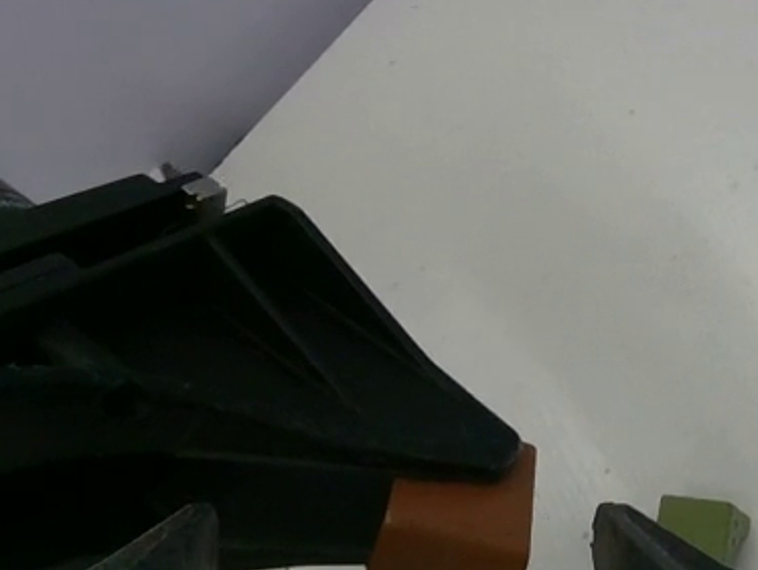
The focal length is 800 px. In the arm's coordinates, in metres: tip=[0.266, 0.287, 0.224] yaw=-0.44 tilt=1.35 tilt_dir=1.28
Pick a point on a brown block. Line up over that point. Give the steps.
Brown block: at (448, 564)
Spot straight below the gripper: (410, 502)
Error right in the image ≈ 0.005 m
Error up in the image ≈ -0.012 m
Image right, in the arm's axes = (cos(yaw), sin(yaw)) = (cos(-0.44), sin(-0.44)) = (0.905, -0.426)
Image up, in the arm's axes = (-sin(yaw), cos(yaw)) = (0.426, 0.905)
Move = error right × image right + error up × image up = 0.005 × (0.905, -0.426) + (-0.012) × (0.426, 0.905) = (-0.001, -0.013) m
New position = tip + move = (0.266, 0.287) + (-0.001, -0.013) = (0.265, 0.274) m
Distance to move = √((-0.001)² + (-0.013)²) = 0.013 m
Already lined up (within 0.02 m)? 0.013 < 0.02, so yes
